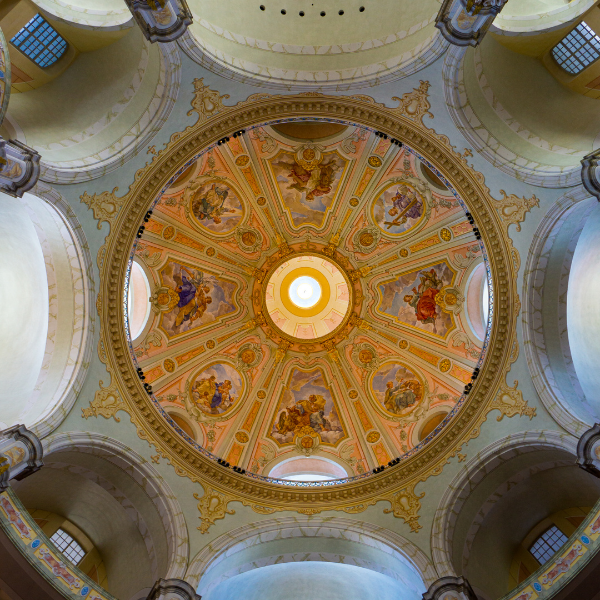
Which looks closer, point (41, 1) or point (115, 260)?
point (41, 1)

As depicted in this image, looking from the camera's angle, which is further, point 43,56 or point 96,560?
point 96,560

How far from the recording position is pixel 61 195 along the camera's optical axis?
12.0 meters

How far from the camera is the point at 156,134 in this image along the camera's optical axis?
1310 cm

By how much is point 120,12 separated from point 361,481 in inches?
521

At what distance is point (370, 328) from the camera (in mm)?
19875

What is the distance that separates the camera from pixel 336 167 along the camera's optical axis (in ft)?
58.4

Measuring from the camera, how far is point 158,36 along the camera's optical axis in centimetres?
1033

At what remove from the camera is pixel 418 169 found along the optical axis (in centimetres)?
1681

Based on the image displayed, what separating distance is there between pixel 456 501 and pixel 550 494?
8.13 feet

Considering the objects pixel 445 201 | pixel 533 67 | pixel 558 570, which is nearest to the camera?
pixel 558 570

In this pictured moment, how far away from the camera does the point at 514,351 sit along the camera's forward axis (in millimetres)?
13500

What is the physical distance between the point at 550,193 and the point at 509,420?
5.78 metres

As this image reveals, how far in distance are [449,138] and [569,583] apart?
34.0 feet

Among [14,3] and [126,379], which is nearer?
[14,3]

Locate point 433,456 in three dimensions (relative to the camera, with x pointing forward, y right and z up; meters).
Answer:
(14.42, 3.75, -4.40)

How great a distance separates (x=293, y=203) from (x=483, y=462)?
1100cm

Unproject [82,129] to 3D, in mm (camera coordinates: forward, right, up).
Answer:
(12195, -5178, 4067)

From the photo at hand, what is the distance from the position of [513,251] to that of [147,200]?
969 centimetres

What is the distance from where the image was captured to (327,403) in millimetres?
19094

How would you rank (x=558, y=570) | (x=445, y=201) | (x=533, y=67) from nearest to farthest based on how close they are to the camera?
(x=558, y=570) → (x=533, y=67) → (x=445, y=201)

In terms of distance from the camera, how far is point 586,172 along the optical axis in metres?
10.2

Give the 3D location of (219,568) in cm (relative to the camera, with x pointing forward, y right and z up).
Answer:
(1316, -206, -690)
